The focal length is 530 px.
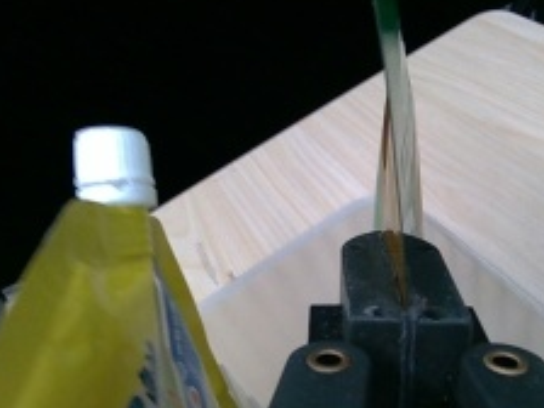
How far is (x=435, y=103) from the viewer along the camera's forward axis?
42.4 centimetres

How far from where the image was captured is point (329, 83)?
941 mm

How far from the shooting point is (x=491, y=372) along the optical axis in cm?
6.3

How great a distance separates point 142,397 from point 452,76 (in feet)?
1.323

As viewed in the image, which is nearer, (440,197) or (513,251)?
(513,251)

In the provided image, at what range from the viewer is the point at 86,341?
0.116 m

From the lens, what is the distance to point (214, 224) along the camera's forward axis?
41.5cm

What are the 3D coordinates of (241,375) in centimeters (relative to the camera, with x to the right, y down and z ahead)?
(-1.5, 8.8, 26.9)

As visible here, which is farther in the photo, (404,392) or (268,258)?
(268,258)

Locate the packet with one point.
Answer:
[399,127]

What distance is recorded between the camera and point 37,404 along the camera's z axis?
0.100m

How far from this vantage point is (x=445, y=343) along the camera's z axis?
73 mm

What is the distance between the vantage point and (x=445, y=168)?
1.223 feet

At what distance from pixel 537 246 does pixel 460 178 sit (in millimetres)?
78

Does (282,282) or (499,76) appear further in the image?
(499,76)

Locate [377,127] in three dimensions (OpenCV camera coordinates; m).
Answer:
(0.087, -0.062, 0.428)

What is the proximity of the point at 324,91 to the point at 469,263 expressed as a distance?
29.98 inches

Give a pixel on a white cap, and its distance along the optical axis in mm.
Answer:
[112, 163], 149 mm

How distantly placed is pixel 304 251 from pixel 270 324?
0.042 metres
